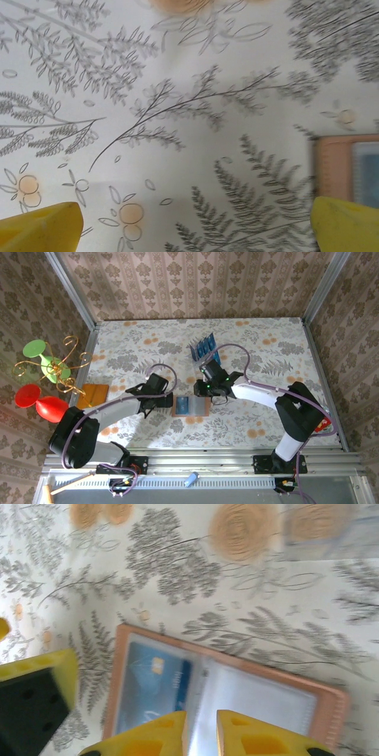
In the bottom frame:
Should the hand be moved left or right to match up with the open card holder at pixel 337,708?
right

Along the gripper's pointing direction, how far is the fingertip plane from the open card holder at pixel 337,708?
3.1 centimetres

